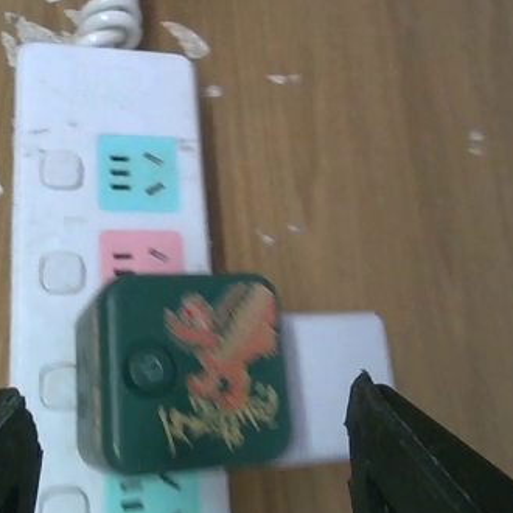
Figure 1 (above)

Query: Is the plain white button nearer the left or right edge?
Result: Left
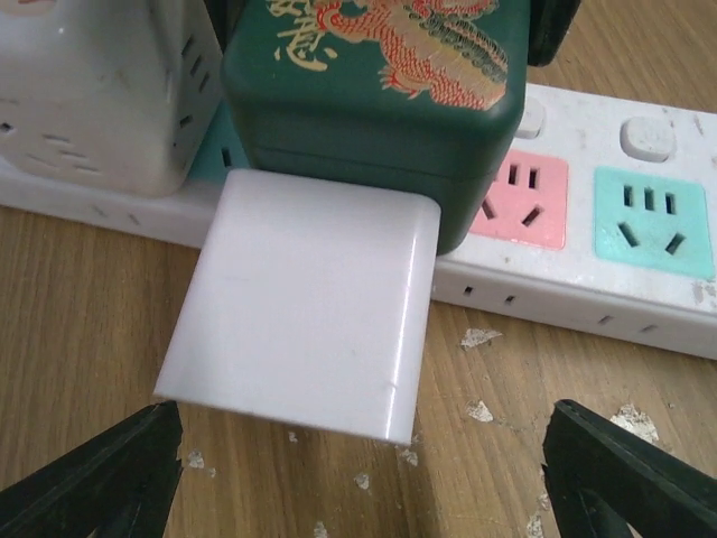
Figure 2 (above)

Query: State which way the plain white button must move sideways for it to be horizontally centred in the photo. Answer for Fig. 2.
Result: Left
